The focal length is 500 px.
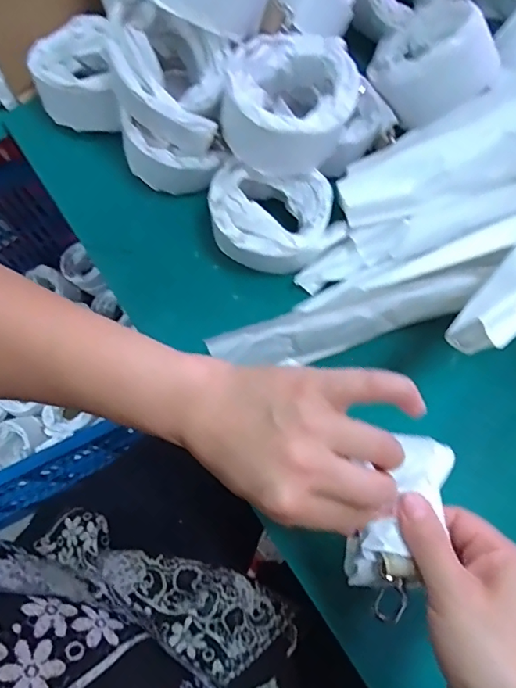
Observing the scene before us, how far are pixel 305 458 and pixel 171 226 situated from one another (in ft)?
0.950

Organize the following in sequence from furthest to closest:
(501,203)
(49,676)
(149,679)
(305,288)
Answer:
(305,288)
(501,203)
(149,679)
(49,676)

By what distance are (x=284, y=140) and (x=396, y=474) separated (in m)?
0.263

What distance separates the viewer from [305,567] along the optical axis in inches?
15.20

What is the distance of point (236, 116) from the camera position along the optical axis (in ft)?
1.259

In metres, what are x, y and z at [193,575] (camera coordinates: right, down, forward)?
(-0.056, 0.202, 0.440)

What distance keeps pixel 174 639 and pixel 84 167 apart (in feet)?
1.348

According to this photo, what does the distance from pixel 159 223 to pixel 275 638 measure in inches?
14.68

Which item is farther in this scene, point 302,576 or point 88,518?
point 88,518

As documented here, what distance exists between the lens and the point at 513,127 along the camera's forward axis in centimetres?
36.2

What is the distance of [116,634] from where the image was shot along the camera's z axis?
0.242 meters

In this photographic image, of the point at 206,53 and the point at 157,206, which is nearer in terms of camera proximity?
the point at 206,53

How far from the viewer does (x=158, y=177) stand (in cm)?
44.9

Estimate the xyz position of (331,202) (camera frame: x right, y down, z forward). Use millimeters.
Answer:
(58, -113, 403)

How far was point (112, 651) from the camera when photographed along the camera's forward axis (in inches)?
9.10

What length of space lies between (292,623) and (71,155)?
47.1 centimetres

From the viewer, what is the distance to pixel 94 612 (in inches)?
9.60

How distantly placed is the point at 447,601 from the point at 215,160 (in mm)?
347

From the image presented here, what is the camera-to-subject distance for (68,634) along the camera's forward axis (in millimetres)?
225

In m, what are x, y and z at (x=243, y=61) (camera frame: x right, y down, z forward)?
(-0.011, -0.206, 0.367)

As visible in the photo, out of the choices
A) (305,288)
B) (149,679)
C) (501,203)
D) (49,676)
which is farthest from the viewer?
(305,288)

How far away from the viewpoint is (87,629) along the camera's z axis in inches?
9.18

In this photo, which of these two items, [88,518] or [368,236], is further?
[88,518]
